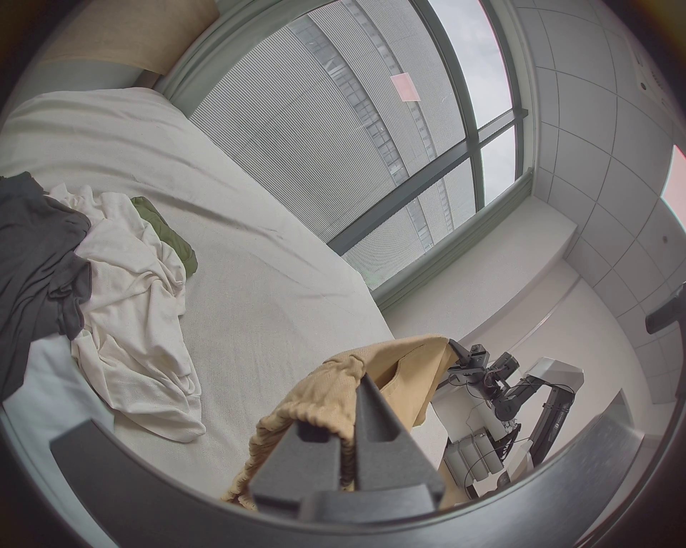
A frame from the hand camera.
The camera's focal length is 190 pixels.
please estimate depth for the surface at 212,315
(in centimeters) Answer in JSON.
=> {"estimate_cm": 26.5}
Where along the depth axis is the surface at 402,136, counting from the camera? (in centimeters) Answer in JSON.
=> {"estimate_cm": 114.4}
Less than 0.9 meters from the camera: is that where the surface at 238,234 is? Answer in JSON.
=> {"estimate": true}
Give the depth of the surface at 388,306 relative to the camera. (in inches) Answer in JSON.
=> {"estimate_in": 85.3}
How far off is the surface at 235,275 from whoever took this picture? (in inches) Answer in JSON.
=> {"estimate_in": 14.4}
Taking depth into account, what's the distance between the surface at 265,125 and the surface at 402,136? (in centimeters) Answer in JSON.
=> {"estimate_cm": 95.1}
